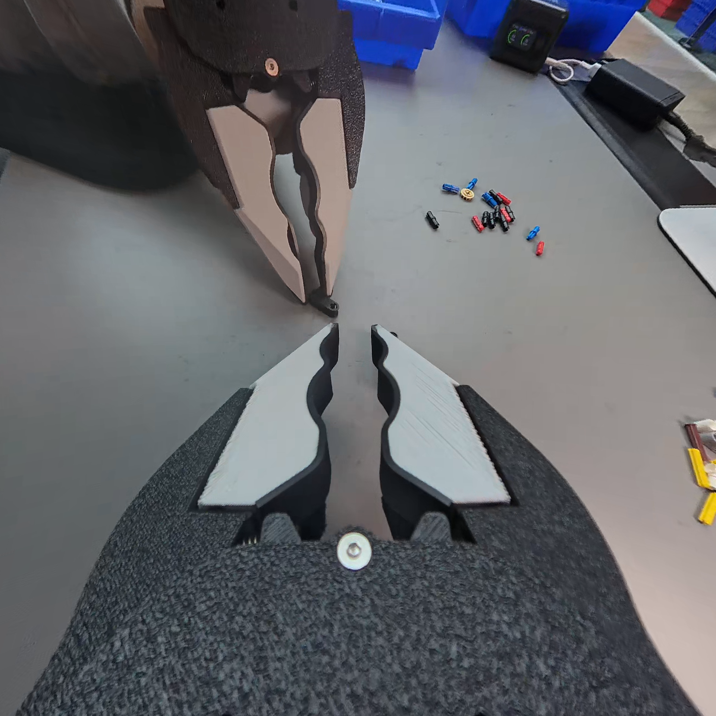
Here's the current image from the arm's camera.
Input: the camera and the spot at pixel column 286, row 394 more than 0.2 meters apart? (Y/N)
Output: N.
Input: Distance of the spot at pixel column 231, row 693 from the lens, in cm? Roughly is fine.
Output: That's 4 centimeters.
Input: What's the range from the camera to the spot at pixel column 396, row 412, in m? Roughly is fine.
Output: About 0.09 meters from the camera.
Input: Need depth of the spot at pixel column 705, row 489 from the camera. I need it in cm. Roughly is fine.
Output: Approximately 19 centimeters.
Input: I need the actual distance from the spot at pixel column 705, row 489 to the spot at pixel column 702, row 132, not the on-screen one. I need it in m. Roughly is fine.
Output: About 3.30 meters.
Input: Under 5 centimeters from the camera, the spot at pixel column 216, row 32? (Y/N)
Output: N.
